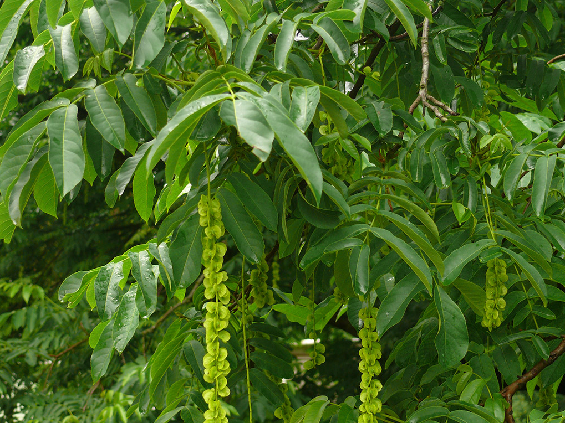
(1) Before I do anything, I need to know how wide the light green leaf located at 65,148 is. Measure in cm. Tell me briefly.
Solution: That'd be about 3.7 cm.
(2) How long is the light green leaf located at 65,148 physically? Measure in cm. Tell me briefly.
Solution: It comes to about 9.6 cm.
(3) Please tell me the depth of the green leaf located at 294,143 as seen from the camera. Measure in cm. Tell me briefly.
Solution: Approximately 83.0 cm.
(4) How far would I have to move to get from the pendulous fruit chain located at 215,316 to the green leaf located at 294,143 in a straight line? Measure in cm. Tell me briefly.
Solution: Around 23.8 cm.
